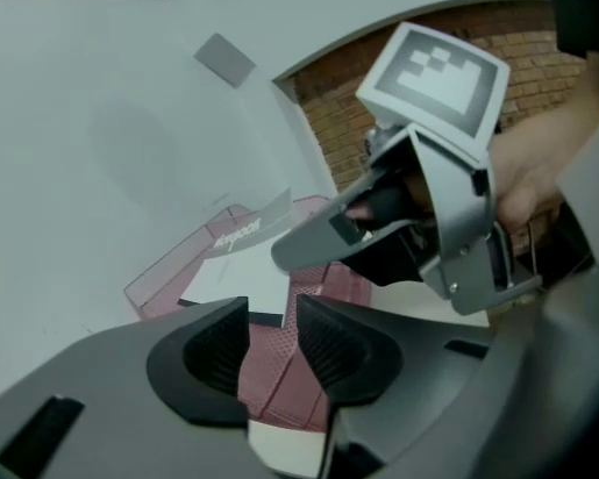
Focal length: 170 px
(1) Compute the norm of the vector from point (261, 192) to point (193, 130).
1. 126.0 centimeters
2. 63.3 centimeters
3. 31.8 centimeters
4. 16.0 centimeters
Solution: 3. 31.8 centimeters
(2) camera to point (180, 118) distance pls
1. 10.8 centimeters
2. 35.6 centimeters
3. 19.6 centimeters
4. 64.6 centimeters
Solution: 2. 35.6 centimeters
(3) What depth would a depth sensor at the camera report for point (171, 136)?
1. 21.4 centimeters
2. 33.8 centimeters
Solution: 2. 33.8 centimeters
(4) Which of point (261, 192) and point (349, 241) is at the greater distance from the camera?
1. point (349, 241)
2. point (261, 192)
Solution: 2. point (261, 192)
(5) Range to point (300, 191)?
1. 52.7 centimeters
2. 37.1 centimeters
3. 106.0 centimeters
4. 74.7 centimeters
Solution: 4. 74.7 centimeters
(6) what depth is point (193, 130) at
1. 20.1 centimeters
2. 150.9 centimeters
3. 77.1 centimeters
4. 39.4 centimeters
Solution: 4. 39.4 centimeters
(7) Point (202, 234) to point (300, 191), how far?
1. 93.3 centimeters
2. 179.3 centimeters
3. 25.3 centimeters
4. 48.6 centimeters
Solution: 4. 48.6 centimeters
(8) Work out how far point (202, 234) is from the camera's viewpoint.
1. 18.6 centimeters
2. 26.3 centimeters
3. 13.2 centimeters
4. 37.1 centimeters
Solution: 4. 37.1 centimeters
